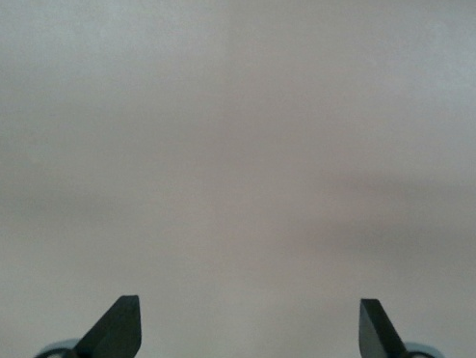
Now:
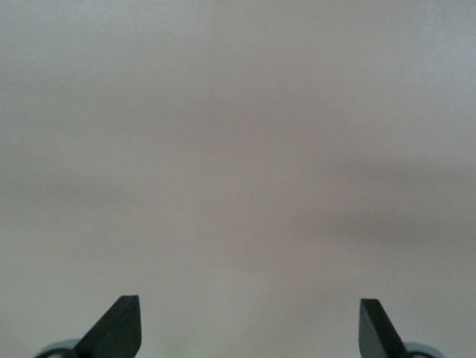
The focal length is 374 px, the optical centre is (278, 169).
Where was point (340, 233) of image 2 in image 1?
[353, 247]
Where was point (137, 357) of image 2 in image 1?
out of view
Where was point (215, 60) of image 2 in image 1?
[230, 80]
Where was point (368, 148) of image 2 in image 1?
[380, 163]
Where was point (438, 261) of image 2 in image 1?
[451, 274]
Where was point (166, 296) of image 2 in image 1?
[180, 313]
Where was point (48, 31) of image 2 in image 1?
[69, 54]
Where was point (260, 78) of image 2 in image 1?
[274, 97]
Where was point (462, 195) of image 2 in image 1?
[473, 208]
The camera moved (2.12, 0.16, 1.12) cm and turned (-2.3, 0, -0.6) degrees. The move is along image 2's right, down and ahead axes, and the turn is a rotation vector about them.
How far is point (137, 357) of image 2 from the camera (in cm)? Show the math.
In image 1: out of view, so can't triangulate
Estimated depth: about 66.7 cm
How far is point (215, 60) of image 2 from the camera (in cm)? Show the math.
In image 1: (230, 80)
Lens distortion: small
Without the rotation = (230, 80) rotated by (2.3, 0, 0.6) degrees = (231, 63)
Disparity in x = 231 - 215 = 16 px
Pixels from centre = 231 - 278 = -47 px
Depth = (focal length * move right - pixels from centre * move ahead) / disparity = (374 * 2.12 - (-47) * 1.12) / 16 = (792.88 - (-52.64)) / 16 = 845.52 / 16 = 52.8 cm
